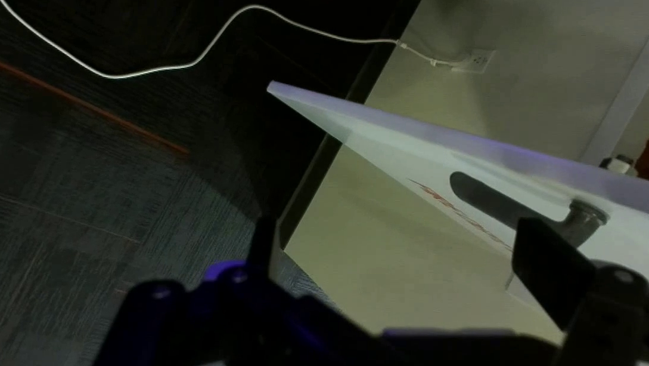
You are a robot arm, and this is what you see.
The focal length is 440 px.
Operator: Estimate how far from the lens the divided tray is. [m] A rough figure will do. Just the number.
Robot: no divided tray in view
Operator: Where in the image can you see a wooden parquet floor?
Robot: no wooden parquet floor in this image
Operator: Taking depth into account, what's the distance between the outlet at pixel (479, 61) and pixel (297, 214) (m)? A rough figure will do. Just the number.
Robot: 0.8
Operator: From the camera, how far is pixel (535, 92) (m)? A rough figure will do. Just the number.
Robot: 1.0
